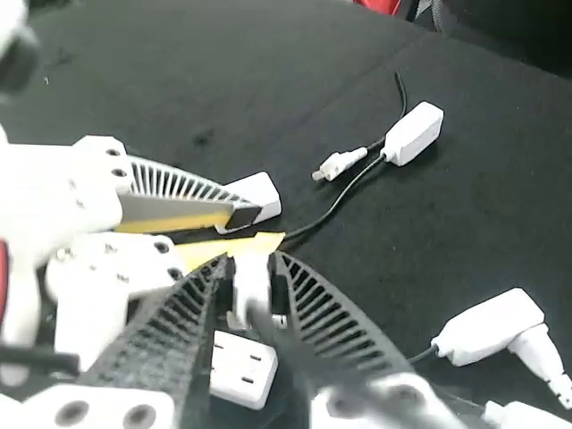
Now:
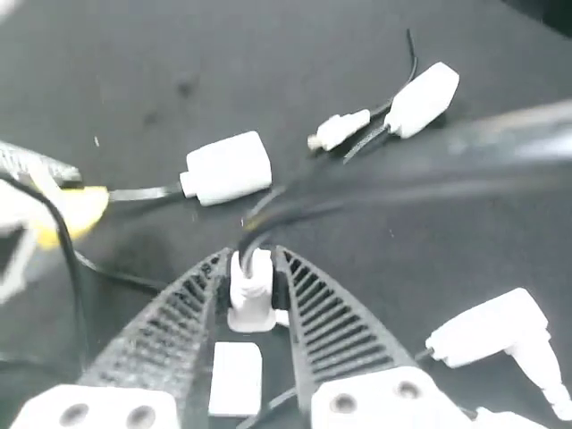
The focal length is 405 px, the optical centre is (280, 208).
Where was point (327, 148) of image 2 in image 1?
[330, 179]
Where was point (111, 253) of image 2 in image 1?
hidden
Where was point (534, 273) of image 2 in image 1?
[530, 277]
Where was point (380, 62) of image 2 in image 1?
[372, 104]
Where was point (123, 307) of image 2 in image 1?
hidden
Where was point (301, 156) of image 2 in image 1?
[307, 188]
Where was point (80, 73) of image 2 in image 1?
[112, 134]
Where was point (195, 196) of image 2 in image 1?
[213, 226]
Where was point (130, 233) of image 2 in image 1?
hidden
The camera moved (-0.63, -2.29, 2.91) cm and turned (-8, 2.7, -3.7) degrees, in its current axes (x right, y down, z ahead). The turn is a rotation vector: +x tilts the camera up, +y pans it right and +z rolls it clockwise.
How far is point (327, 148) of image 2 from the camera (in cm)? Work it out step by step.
Match in image 1: (330, 179)
Lens distortion: small
Corrected for the turn = (330, 179) rotated by (8, -2.7, 3.7) degrees = (315, 124)
Shift in y = 124 − 148 = -24 px
Pixels from centre = 124 − 208 = -84 px
Depth = (focal length × move down − pixels from centre × move ahead) ÷ shift = (405 × (-2.29) − (-84) × 2.91) ÷ (-24) = (-927.45 − (-244.44)) ÷ (-24) = -683.01 ÷ (-24) = 28.5 cm
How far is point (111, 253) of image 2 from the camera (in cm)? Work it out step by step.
Match in image 1: hidden, so can't triangulate
Depth by eye ≈ 25.2 cm
